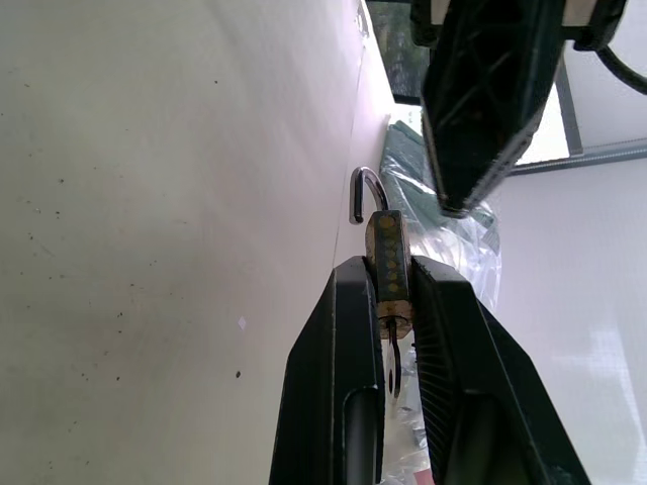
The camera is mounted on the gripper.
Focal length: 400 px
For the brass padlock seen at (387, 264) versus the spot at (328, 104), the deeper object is the spot at (328, 104).
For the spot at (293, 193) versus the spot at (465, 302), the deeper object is the spot at (293, 193).
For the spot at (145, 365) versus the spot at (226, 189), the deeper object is the spot at (226, 189).
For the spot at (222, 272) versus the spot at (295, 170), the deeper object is the spot at (295, 170).
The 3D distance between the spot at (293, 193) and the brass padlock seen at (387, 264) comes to 187mm.
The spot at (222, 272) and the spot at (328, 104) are 233mm apart.
